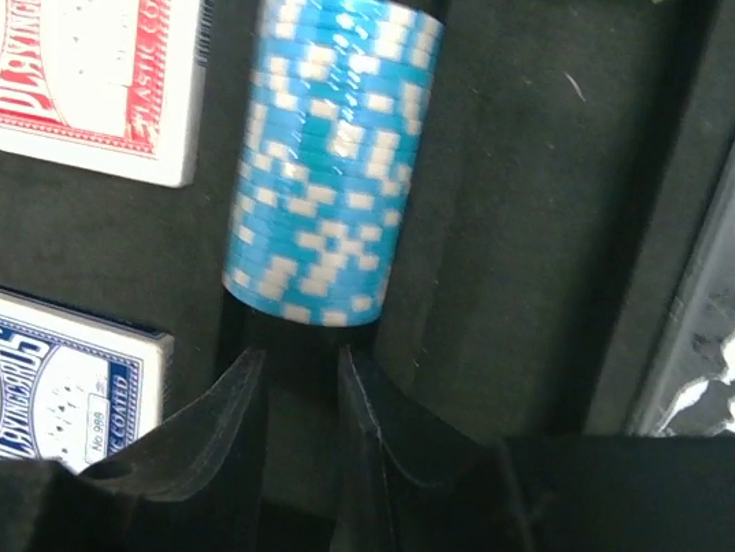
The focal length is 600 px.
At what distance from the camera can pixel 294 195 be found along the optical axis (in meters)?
0.124

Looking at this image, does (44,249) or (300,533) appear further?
(300,533)

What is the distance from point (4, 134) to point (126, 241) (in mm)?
41

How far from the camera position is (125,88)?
135 mm

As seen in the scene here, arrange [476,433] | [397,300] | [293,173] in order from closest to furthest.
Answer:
[293,173], [397,300], [476,433]

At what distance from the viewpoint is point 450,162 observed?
0.441ft

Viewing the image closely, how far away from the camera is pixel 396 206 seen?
133 mm

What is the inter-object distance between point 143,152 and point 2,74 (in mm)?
42

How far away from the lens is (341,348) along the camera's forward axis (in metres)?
0.164

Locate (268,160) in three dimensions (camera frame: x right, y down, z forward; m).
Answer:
(-0.021, -0.024, 0.125)

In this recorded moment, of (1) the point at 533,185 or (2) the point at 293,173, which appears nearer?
(2) the point at 293,173

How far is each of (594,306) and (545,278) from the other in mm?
14

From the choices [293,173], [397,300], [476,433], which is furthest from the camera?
[476,433]

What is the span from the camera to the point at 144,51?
0.132 m

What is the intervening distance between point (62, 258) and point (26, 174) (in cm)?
2.4

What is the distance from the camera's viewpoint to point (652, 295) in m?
0.137

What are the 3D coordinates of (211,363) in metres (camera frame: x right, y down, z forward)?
(-0.042, 0.024, 0.156)

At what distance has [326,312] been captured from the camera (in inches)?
5.16

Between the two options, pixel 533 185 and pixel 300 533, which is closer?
pixel 533 185

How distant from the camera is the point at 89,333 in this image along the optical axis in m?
0.154

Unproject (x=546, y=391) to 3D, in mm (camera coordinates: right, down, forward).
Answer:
(48, 31, 164)

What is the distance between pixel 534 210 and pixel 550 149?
0.050 ft

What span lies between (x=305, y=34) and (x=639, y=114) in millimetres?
81
